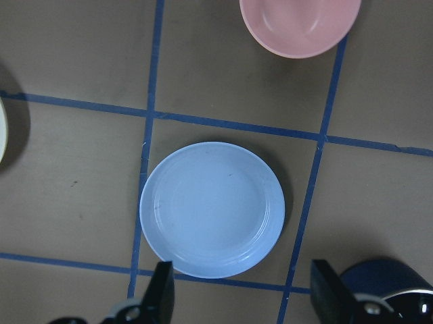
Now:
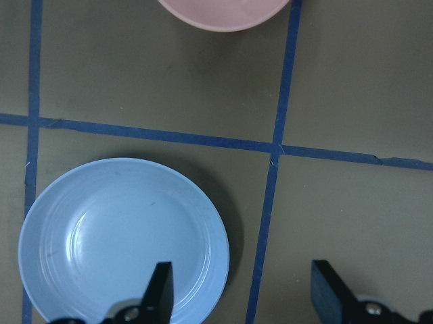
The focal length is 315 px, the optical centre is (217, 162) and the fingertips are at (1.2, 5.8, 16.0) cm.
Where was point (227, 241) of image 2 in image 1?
[284, 203]
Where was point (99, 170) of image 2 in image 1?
[195, 150]
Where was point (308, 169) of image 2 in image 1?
[344, 153]
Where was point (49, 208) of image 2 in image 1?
[159, 175]
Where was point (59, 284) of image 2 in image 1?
[161, 228]
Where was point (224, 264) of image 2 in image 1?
[280, 220]
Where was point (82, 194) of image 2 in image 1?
[182, 166]
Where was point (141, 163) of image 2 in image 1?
[226, 145]
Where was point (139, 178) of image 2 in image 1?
[221, 156]
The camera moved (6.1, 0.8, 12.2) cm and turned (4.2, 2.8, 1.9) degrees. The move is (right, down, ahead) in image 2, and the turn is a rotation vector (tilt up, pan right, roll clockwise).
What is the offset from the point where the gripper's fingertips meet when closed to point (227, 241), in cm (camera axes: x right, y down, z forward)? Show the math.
In image 1: (284, 203)
Lens distortion: small
Corrected for the turn = (284, 203) rotated by (-4.2, -2.8, -1.9) degrees = (270, 224)
Disparity in x = 270 - 227 = 43 px
Pixels from centre = 270 - 217 = 53 px
Depth = (focal length * move right - pixels from centre * move ahead) / disparity = (315 * 6.1 - 53 * 12.2) / 43 = (1921.5 - 646.6) / 43 = 1274.9 / 43 = 29.6 cm
Right of the camera = (x - centre x) * depth / focal length = (227 - 217) * 29.6 / 315 = 0.9 cm
Down from the camera = (y - centre y) * depth / focal length = (241 - 162) * 29.6 / 315 = 7.4 cm
Offset = (right, down, depth) - fingertips = (0.9, 7.4, 29.6) - (1.2, 5.8, 16.0) = (-0.3, 1.6, 13.6) cm
Between the fingers? no
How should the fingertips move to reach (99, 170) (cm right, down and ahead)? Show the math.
In image 1: (195, 150)
Lens distortion: small
Corrected for the turn = (195, 150) rotated by (-4.2, -2.8, -1.9) degrees = (179, 174)
Disparity in x = 179 - 99 = 80 px
Pixels from centre = 179 - 217 = -38 px
Depth = (focal length * move right - pixels from centre * move ahead) / disparity = (315 * 6.1 - (-38) * 12.2) / 80 = (1921.5 - (-463.6)) / 80 = 2385.1 / 80 = 29.8 cm
Right of the camera = (x - centre x) * depth / focal length = (99 - 217) * 29.8 / 315 = -11.2 cm
Down from the camera = (y - centre y) * depth / focal length = (170 - 162) * 29.8 / 315 = 0.8 cm
Offset = (right, down, depth) - fingertips = (-11.2, 0.8, 29.8) - (1.2, 5.8, 16.0) = (-12.4, -5.0, 13.8) cm
Between the fingers? no
